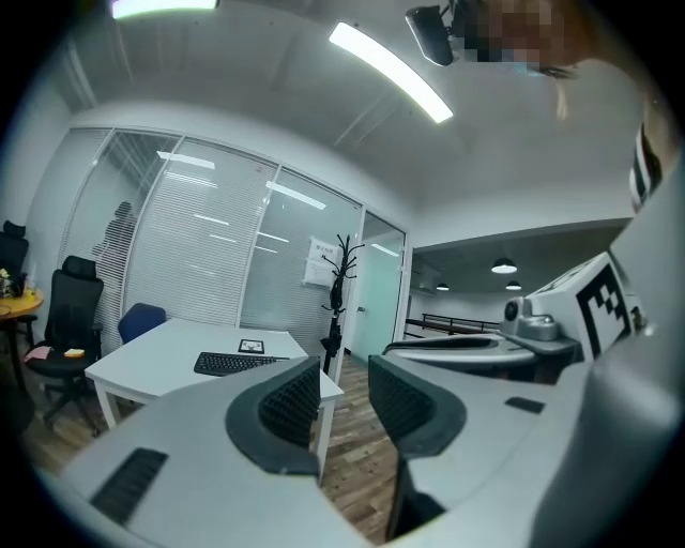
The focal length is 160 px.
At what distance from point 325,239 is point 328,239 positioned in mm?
25

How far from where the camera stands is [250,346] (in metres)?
0.866

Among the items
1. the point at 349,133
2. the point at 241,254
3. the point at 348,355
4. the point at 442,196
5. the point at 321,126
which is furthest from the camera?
the point at 348,355

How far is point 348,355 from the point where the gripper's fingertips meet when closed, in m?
2.981

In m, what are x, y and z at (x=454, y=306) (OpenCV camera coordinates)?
(4.103, 1.203, 5.216)

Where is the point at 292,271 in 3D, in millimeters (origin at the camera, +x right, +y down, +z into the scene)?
(-478, -27, 1487)

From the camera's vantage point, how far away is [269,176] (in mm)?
1384

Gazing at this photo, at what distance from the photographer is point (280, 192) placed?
4.748ft

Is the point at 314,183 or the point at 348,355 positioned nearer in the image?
the point at 314,183

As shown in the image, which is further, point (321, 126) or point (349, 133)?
point (349, 133)

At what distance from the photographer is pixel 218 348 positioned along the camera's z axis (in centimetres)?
71.7

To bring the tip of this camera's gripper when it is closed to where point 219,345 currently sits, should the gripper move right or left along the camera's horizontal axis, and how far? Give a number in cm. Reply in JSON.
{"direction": "left", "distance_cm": 72.6}

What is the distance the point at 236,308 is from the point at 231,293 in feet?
0.433

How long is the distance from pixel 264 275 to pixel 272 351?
2.337 ft

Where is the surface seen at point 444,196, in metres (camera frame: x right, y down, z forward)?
(1.573, -1.210, 2.119)

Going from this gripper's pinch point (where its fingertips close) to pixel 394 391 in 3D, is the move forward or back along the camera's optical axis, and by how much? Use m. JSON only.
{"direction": "back", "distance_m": 0.033}

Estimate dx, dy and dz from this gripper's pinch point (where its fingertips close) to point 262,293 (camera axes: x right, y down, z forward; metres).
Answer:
(-0.721, 0.121, 1.227)

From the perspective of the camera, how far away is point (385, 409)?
0.083 metres

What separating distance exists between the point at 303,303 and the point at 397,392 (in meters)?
1.524

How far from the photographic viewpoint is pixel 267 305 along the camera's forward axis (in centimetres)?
135.0

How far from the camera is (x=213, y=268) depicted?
1.122m

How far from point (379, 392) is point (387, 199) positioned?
2503 mm

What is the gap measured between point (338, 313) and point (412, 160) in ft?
9.317

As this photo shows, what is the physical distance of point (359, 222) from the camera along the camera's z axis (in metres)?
1.910

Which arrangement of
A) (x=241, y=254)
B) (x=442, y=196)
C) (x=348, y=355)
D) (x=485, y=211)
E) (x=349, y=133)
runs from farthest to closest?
1. (x=348, y=355)
2. (x=442, y=196)
3. (x=349, y=133)
4. (x=485, y=211)
5. (x=241, y=254)

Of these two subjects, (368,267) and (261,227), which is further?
(368,267)

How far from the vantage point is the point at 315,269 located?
1.589m
